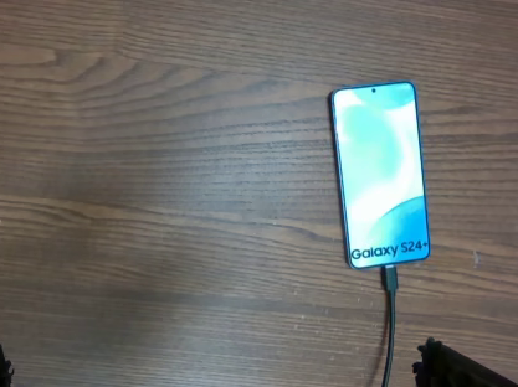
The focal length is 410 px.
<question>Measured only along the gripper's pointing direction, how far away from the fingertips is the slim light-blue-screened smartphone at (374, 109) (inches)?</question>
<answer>The axial distance from the jaws to the slim light-blue-screened smartphone at (374, 109) is 11.1 inches.</answer>
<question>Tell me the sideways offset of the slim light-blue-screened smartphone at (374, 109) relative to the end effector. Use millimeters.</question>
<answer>The off-center distance of the slim light-blue-screened smartphone at (374, 109) from the gripper centerline is 147 millimeters to the right.</answer>
